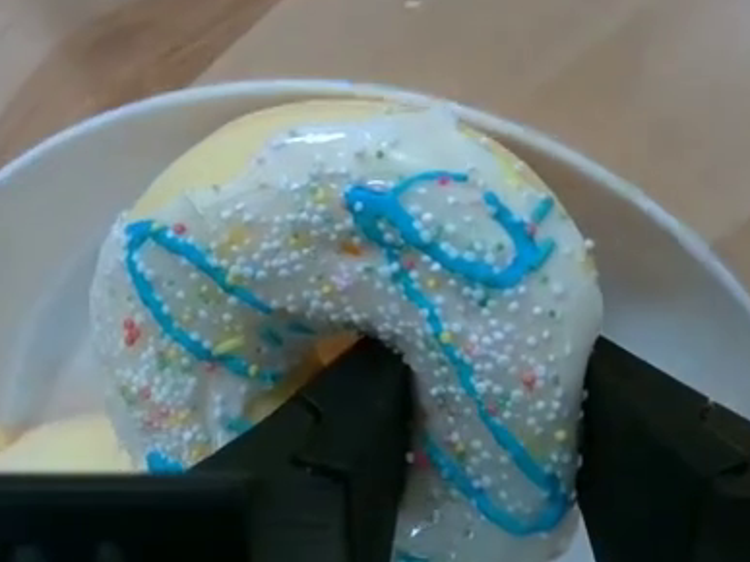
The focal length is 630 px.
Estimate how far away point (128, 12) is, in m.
0.119
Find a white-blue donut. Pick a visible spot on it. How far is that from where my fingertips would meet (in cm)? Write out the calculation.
Where the fingertips would meet: pixel (493, 354), depth ≈ 11.0 cm
White-blue donut: pixel (487, 452), depth ≈ 8.4 cm
Forward = object depth - fingertip depth = 8.4 - 11.0 = -2.6 cm
Right of the fingertips ≈ -0.3 cm
Down from the fingertips ≈ 0.9 cm
Straight-line distance = sqrt(forward^2 + right^2 + down^2) = sqrt((-2.6)^2 + (-0.3)^2 + 0.9^2) = 2.8 cm
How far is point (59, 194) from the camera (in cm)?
11.8
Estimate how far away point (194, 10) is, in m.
0.118
